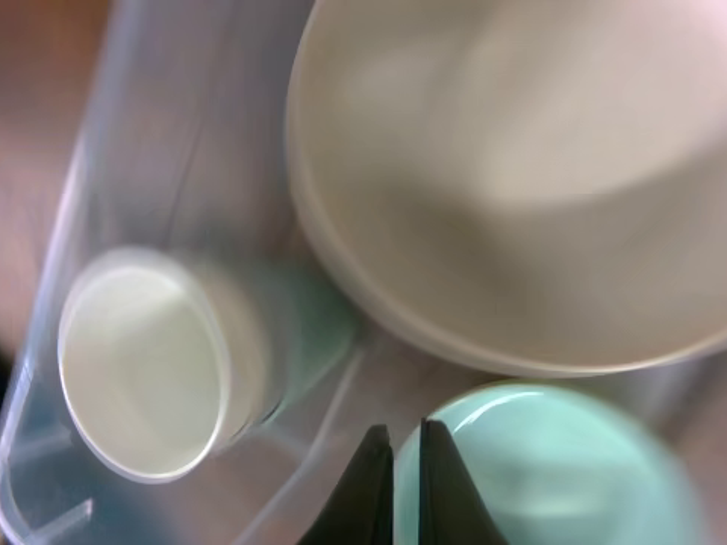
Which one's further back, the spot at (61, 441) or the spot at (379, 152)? spot at (61, 441)
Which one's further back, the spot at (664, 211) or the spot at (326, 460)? spot at (326, 460)
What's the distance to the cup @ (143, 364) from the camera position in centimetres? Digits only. 19.2
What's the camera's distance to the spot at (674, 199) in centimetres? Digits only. 19.3
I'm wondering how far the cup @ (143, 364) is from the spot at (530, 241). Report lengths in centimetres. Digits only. 16.7
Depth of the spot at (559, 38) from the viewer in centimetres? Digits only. 21.6
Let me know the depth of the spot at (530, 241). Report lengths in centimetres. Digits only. 21.3
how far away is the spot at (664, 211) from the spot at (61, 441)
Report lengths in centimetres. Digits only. 43.5
